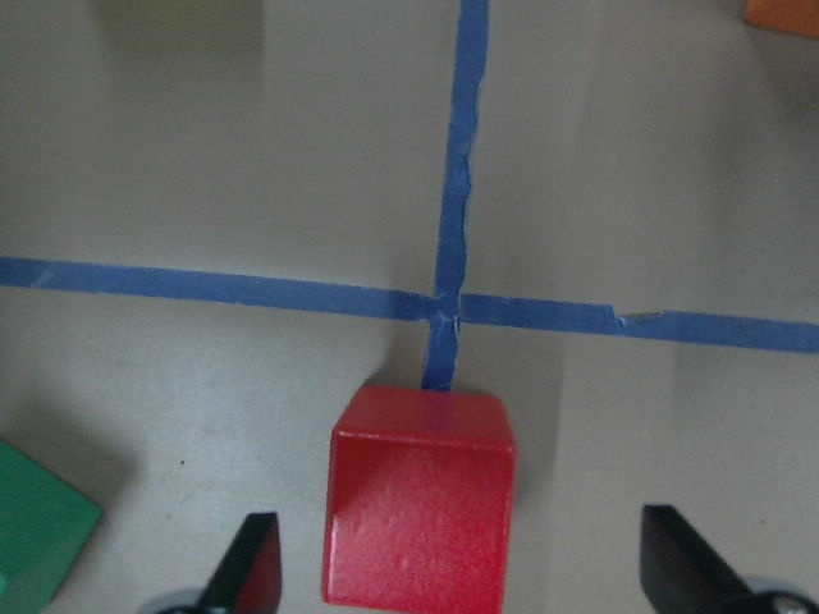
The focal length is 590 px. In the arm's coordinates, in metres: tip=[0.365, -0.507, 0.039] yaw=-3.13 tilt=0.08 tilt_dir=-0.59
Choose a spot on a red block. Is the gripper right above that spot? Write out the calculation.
Red block: pixel (422, 461)
Going straight down, the gripper lands at: (457, 525)
Error right in the picture ≈ -0.009 m
Error up in the picture ≈ 0.019 m
Picture right, in the arm's axes = (cos(yaw), sin(yaw)) = (cos(-3.13), sin(-3.13)) = (-1.000, -0.012)
Picture up, in the arm's axes = (-sin(yaw), cos(yaw)) = (0.012, -1.000)
Move = error right × picture right + error up × picture up = -0.009 × (-1.000, -0.012) + 0.019 × (0.012, -1.000) = (0.009, -0.019) m
Target = tip + move = (0.365, -0.507) + (0.009, -0.019) = (0.374, -0.526) m
Length of the move = √(0.009² + (-0.019)²) = 0.021 m
Lined up (within 0.02 m)? 0.021 ≥ 0.02, so no
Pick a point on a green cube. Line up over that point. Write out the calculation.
Green cube: pixel (46, 518)
Going straight down, the gripper lands at: (457, 525)
Error right in the picture ≈ -0.133 m
Error up in the picture ≈ -0.010 m
Picture right, in the arm's axes = (cos(yaw), sin(yaw)) = (cos(-3.13), sin(-3.13)) = (-1.000, -0.012)
Picture up, in the arm's axes = (-sin(yaw), cos(yaw)) = (0.012, -1.000)
Move = error right × picture right + error up × picture up = -0.133 × (-1.000, -0.012) + (-0.010) × (0.012, -1.000) = (0.133, 0.012) m
Target = tip + move = (0.365, -0.507) + (0.133, 0.012) = (0.498, -0.495) m
Length of the move = √(0.133² + 0.012²) = 0.134 m
Lined up already (within 0.02 m)? 0.134 ≥ 0.02, so no
